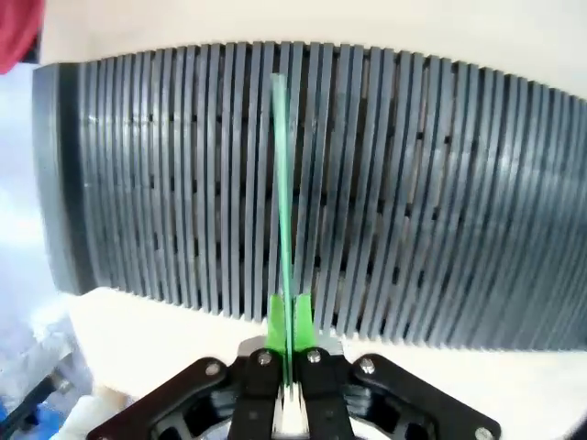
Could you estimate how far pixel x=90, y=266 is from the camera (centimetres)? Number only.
22.5
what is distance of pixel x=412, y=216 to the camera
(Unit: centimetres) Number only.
17.9
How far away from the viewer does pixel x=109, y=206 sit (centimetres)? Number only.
21.1
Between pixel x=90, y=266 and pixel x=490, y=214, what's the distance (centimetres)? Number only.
28.1
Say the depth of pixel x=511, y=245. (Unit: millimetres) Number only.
172
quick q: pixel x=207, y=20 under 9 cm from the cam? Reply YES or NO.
NO
